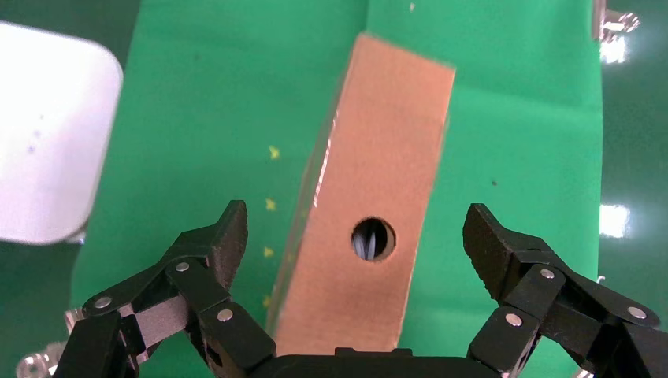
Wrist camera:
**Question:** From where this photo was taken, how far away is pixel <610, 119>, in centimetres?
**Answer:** About 44.5 cm from the camera.

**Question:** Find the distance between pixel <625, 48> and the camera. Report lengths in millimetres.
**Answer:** The camera is 460 mm from pixel <625, 48>.

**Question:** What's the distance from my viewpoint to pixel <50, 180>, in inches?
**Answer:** I'd estimate 15.2 in.

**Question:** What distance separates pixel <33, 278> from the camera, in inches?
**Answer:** Pixel <33, 278> sits about 14.8 in away.

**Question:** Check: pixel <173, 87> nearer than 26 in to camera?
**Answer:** Yes.

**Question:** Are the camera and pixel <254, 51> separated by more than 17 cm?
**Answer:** Yes.

